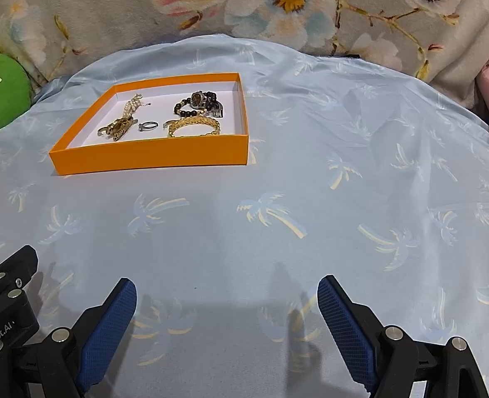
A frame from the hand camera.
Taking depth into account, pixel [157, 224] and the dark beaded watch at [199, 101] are 20.9 centimeters apart.
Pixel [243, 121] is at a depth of 27.2 centimeters.
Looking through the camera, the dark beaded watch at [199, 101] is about 32.8 centimeters away.
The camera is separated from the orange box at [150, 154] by 22.5 centimeters.
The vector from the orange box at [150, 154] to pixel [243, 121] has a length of 10.6 centimeters.
